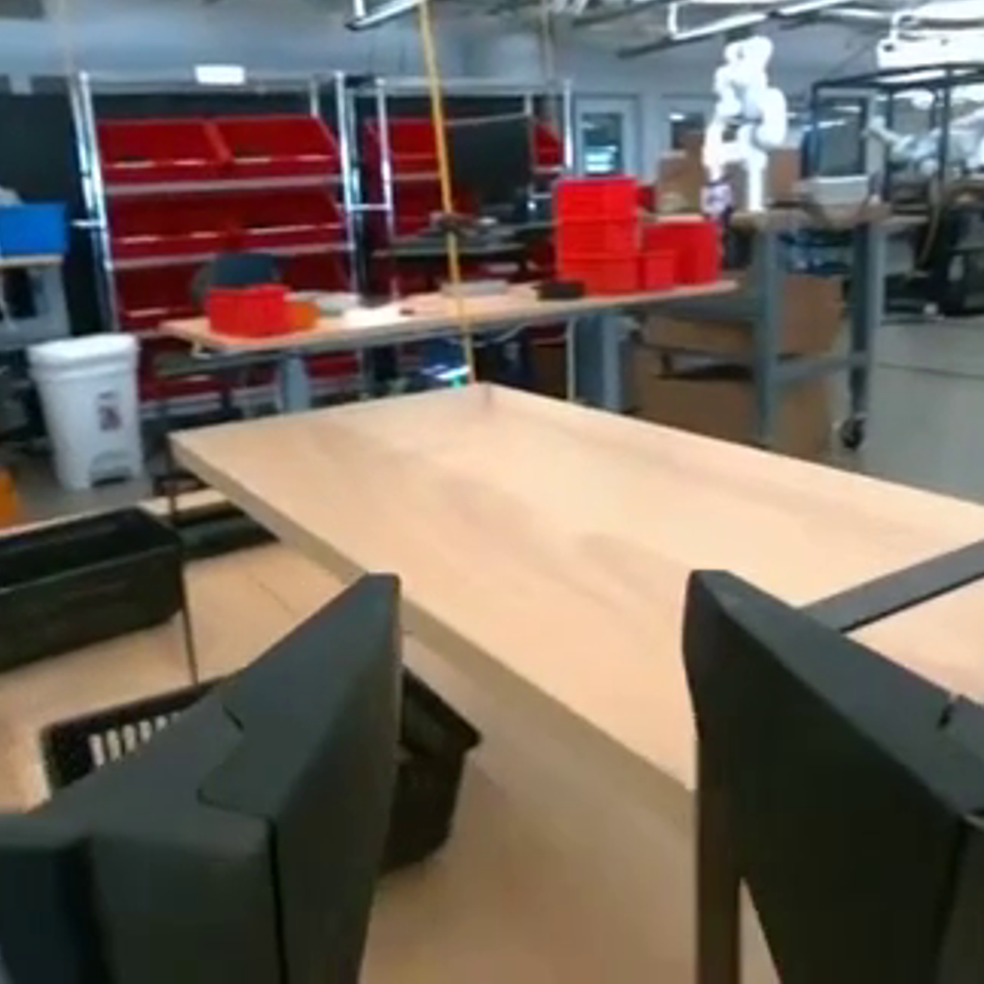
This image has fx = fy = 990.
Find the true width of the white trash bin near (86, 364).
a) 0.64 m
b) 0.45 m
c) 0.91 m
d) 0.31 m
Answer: d)
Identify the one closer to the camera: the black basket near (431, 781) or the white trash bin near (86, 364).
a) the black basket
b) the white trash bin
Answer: a)
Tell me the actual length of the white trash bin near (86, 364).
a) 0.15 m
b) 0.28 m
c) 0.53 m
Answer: c)
